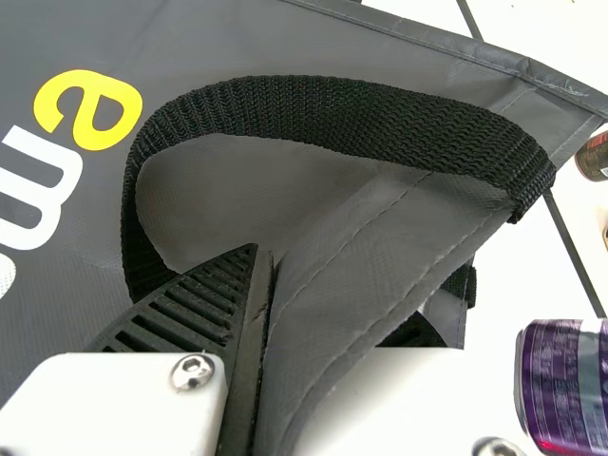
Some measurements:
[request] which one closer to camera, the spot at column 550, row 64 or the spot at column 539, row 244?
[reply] the spot at column 539, row 244
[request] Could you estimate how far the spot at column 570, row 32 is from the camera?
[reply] approximately 22.1 in
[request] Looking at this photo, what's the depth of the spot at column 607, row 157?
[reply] approximately 18.4 in
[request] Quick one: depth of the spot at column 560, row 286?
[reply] approximately 17.5 in
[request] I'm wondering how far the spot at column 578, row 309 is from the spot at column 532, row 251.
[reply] approximately 3.5 in
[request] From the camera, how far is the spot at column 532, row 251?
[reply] approximately 17.5 in
